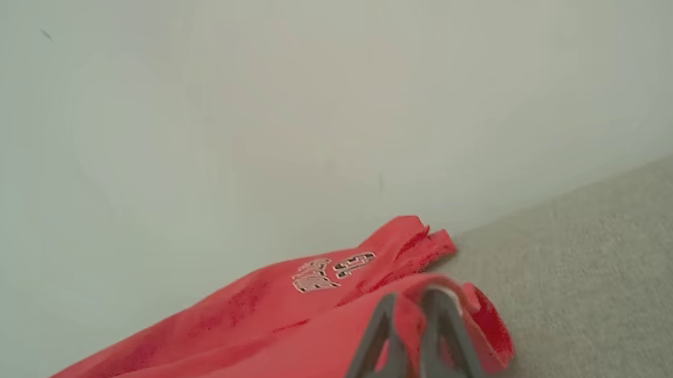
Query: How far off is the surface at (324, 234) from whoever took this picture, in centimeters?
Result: 52.7cm
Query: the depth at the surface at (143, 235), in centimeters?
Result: 58.4cm
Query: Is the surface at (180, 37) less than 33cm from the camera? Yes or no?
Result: No
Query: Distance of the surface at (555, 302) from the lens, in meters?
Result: 0.210m
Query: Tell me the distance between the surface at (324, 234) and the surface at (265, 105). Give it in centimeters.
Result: 13.5cm
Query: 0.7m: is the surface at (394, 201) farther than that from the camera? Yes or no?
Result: No
